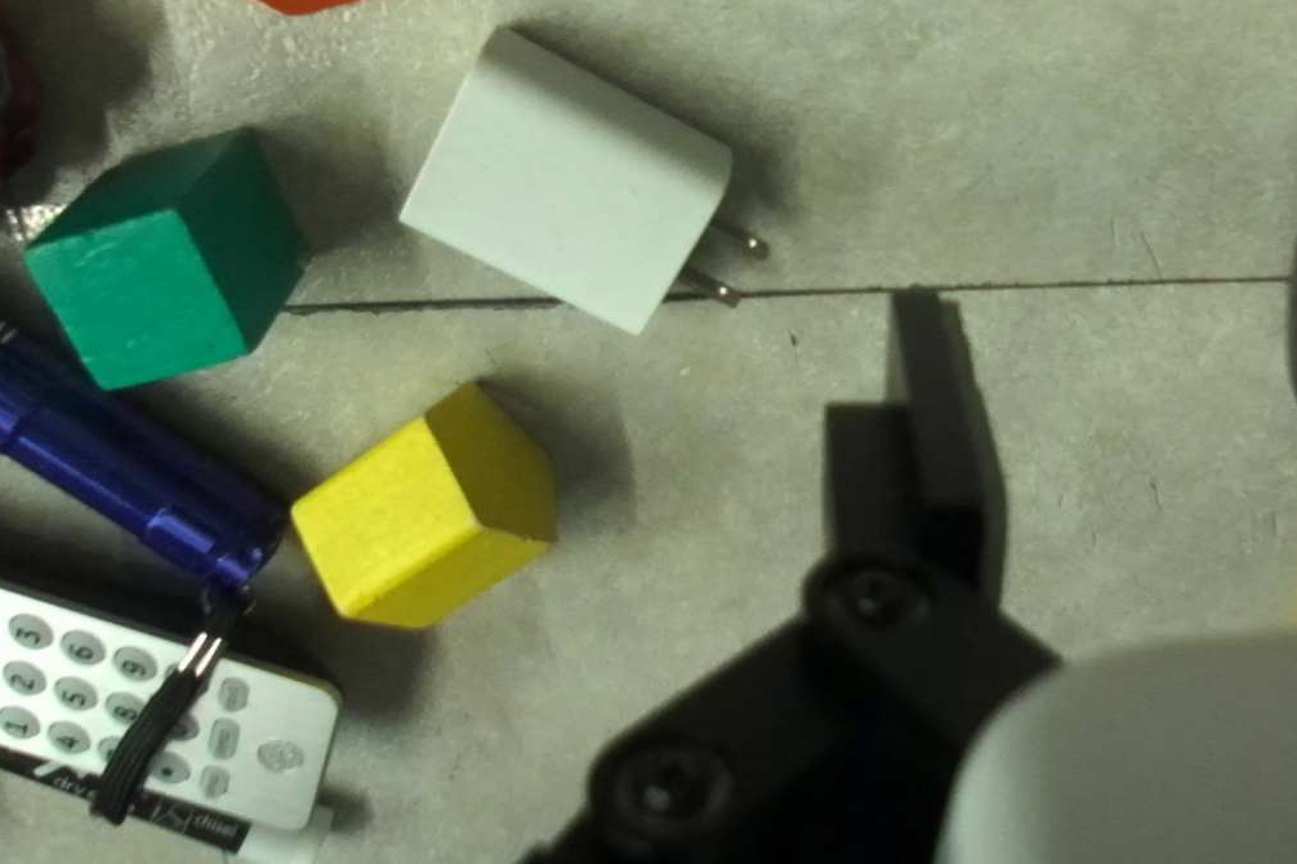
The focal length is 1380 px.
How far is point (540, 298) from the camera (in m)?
0.30
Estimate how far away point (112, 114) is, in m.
0.28
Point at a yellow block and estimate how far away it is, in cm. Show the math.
Position in the image: (432, 516)
Edges: (325, 588), (538, 446)
Span in pixels = sqrt((538 - 325)^2 + (588 - 446)^2) = 256 px
Physical span ≈ 5.3 cm
Depth = focal length * physical span / span in pixels = 1380 * 5.3 / 256 = 28.6 cm
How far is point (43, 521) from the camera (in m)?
0.33
